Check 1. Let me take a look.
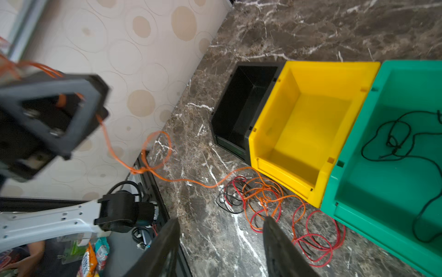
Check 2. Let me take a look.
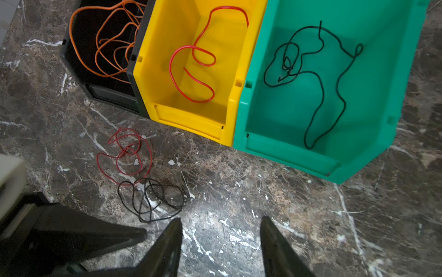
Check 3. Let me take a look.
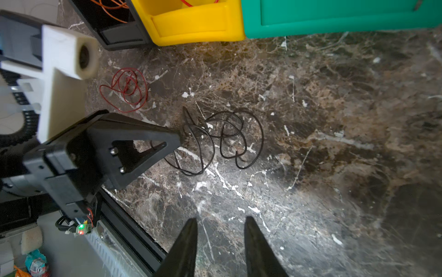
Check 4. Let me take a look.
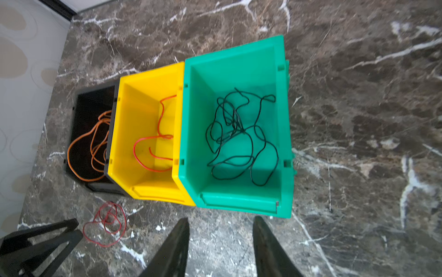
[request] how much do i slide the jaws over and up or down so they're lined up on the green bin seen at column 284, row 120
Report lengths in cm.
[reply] You'd go 6.2 cm right and 3.5 cm up.
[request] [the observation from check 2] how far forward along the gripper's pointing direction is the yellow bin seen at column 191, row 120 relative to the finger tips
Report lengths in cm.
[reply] Approximately 11.8 cm.
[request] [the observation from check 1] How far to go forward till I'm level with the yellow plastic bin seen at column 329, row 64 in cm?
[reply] 17.3 cm or so.
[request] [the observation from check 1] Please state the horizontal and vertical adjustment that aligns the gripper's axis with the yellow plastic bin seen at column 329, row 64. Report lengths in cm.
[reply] Adjust 15.6 cm right and 7.4 cm up.
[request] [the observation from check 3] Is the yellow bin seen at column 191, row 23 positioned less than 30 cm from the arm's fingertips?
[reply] Yes.
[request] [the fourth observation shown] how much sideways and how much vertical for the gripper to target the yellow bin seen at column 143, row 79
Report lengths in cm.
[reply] 11.4 cm left and 5.6 cm up.
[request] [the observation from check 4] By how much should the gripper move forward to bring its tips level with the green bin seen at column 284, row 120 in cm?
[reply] Looks like 7.6 cm.
